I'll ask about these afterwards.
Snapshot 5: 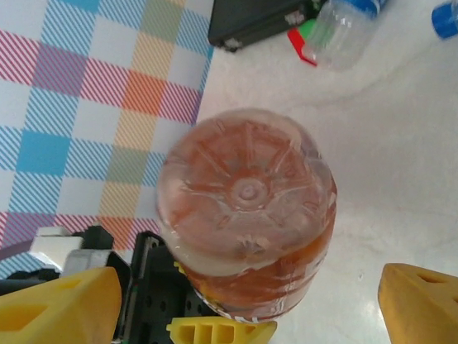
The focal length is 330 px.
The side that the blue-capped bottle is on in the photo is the right.
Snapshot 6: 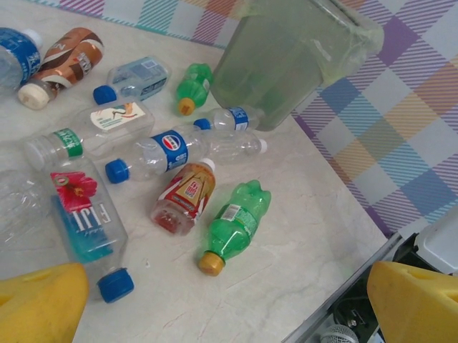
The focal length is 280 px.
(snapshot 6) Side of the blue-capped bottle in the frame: left.
